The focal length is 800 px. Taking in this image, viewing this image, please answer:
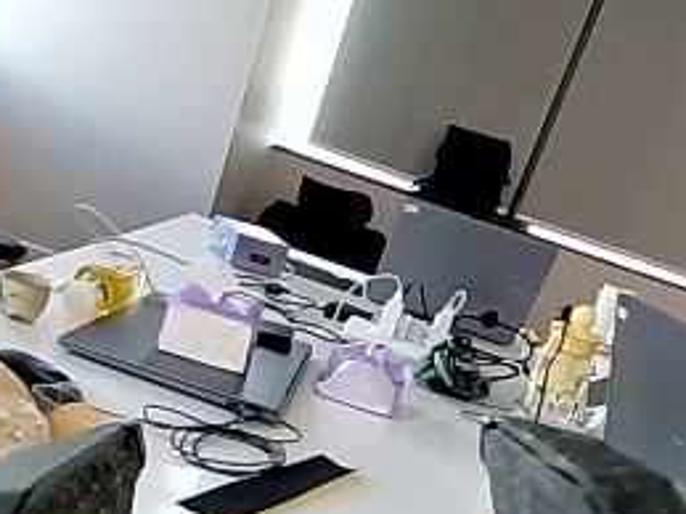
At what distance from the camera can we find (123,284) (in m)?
0.922

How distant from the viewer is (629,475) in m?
0.073

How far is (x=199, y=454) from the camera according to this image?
638mm

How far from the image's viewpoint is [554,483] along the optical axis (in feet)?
0.250

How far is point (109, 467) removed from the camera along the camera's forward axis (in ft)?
0.285

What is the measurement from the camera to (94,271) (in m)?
0.899

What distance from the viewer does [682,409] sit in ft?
2.610

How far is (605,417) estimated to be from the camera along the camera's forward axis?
1057 mm

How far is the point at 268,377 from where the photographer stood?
857mm
